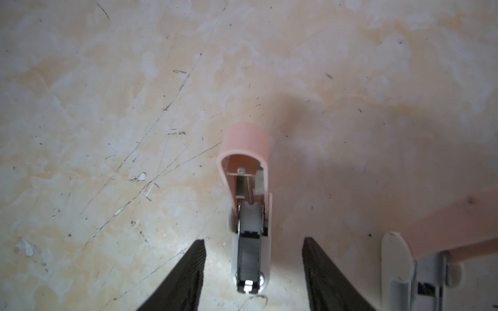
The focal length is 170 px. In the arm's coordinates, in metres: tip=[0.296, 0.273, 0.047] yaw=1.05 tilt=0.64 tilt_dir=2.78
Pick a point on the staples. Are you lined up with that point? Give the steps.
Staples: pixel (249, 256)
Spot straight below the gripper: (254, 239)
Offset right in the image ≈ -0.003 m
Offset up in the image ≈ -0.010 m
Image right, in the arm's axes = (cos(yaw), sin(yaw)) = (cos(1.05), sin(1.05)) = (0.498, 0.867)
Image up, in the arm's axes = (-sin(yaw), cos(yaw)) = (-0.867, 0.498)
Move = offset right × image right + offset up × image up = -0.003 × (0.498, 0.867) + (-0.010) × (-0.867, 0.498) = (0.007, -0.008) m
Goal = tip + move = (0.296, 0.273) + (0.007, -0.008) = (0.303, 0.265) m
Length of the move = √(0.007² + (-0.008)²) = 0.011 m
Lined up (within 0.02 m)? 0.011 < 0.02, so yes
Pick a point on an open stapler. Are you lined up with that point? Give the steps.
Open stapler: pixel (249, 210)
Spot straight below the gripper: (254, 239)
Offset right in the image ≈ -0.003 m
Offset up in the image ≈ 0.018 m
Image right, in the arm's axes = (cos(yaw), sin(yaw)) = (cos(1.05), sin(1.05)) = (0.498, 0.867)
Image up, in the arm's axes = (-sin(yaw), cos(yaw)) = (-0.867, 0.498)
Move = offset right × image right + offset up × image up = -0.003 × (0.498, 0.867) + 0.018 × (-0.867, 0.498) = (-0.017, 0.006) m
Goal = tip + move = (0.296, 0.273) + (-0.017, 0.006) = (0.279, 0.279) m
Length of the move = √((-0.017)² + 0.006²) = 0.018 m
Lined up (within 0.02 m)? 0.018 < 0.02, so yes
